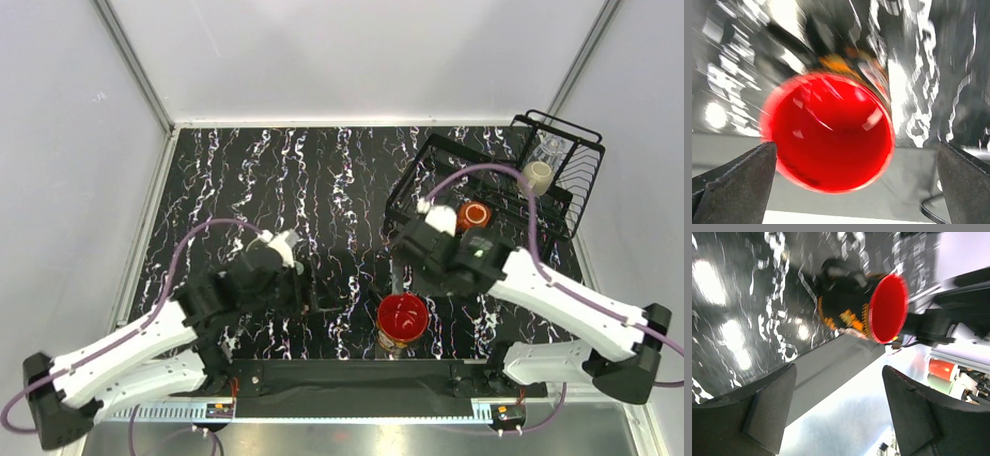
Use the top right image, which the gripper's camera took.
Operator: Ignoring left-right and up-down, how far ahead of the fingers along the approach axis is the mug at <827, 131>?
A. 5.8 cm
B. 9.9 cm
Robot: B. 9.9 cm
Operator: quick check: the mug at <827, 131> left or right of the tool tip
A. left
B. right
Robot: A. left
